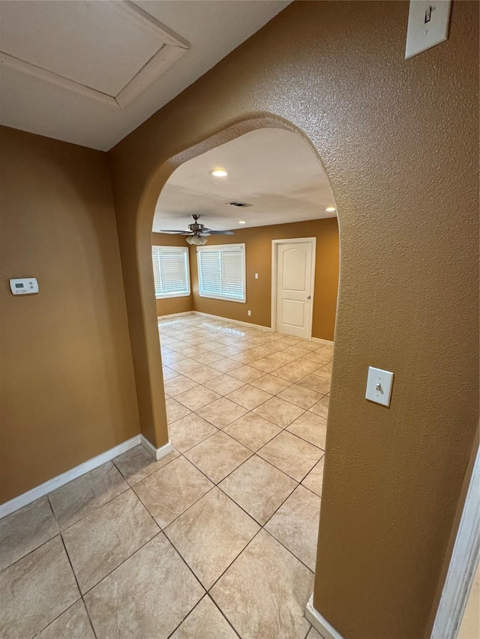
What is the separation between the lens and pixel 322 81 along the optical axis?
0.71 m

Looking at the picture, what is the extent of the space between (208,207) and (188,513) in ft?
11.0

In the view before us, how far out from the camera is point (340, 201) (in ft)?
2.38

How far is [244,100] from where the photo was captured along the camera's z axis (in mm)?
901

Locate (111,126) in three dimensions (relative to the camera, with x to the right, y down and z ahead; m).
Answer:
(-0.73, -1.10, 1.39)

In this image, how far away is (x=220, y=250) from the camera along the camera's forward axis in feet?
20.5

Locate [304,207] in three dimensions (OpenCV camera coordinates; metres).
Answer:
(0.91, -1.57, 3.45)

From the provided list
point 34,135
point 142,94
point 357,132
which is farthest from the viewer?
point 34,135

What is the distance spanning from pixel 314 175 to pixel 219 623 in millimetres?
2866

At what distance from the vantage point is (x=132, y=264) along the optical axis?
1.74 meters

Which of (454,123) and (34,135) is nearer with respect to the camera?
(454,123)

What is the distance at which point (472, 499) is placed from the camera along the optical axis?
0.61m

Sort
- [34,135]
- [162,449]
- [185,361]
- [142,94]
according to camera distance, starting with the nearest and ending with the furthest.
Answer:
[142,94] < [34,135] < [162,449] < [185,361]

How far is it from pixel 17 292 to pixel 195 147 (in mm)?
1337

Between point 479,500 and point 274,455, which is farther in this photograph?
point 274,455

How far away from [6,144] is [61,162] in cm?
25

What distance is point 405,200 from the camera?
625 millimetres

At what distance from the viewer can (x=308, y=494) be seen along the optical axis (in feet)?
5.68

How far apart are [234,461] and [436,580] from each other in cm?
147

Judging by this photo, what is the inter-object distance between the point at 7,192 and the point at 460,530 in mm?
2402

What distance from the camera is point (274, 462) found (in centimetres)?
200

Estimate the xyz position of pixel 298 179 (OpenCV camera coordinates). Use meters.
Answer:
(0.52, -1.26, 2.20)

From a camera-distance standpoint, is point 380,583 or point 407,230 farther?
point 380,583
